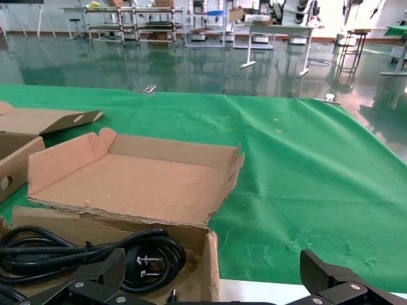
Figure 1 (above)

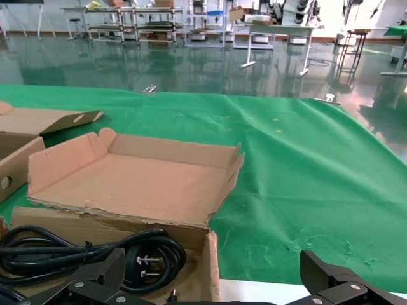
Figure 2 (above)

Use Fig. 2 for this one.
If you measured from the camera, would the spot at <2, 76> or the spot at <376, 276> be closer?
the spot at <376, 276>
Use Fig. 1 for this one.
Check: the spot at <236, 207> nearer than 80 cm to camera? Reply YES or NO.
YES
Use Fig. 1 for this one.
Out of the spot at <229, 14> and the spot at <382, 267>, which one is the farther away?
the spot at <229, 14>
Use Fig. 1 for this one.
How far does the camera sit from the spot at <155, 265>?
25.2 cm
